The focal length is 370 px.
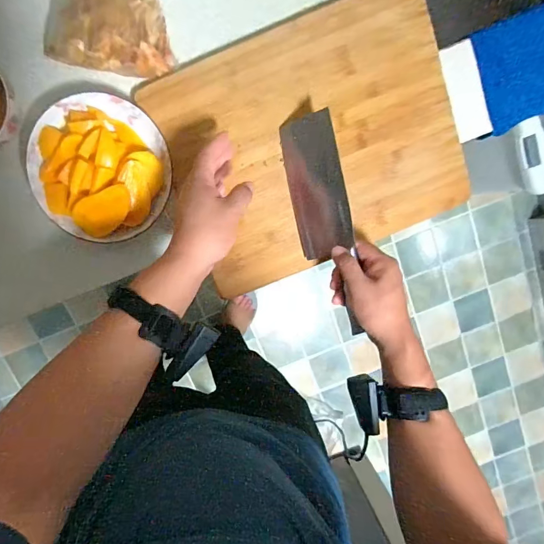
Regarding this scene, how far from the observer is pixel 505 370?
1.490 m

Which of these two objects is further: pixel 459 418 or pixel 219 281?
pixel 459 418

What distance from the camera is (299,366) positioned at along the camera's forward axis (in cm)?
141.9

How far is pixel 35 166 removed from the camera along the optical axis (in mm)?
465

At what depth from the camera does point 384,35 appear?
50.9cm

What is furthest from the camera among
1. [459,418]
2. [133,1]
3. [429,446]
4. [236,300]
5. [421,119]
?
[459,418]

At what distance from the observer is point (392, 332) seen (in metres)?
0.435

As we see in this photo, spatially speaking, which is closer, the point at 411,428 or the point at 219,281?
the point at 411,428

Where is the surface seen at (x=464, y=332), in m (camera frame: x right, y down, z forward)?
(0.746, 0.244, 1.462)

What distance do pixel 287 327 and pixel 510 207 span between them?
0.903 metres

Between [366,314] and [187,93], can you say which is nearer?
[366,314]

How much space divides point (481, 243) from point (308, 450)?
121.0 cm

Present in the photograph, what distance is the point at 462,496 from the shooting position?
383 millimetres

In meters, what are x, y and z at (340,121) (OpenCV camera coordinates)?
(0.088, -0.195, 0.516)

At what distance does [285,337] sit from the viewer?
4.642 ft

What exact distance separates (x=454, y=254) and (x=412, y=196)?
1030mm

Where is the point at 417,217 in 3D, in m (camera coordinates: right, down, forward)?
(0.202, -0.072, 0.540)

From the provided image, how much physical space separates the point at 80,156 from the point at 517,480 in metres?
2.013

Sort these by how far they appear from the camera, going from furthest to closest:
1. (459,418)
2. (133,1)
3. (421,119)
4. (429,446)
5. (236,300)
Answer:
(459,418) → (236,300) → (421,119) → (133,1) → (429,446)

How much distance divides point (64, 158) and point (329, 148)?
0.331 meters

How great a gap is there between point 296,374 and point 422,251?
0.665 m

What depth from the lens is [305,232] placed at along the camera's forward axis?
527 millimetres

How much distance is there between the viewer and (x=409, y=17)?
1.673ft
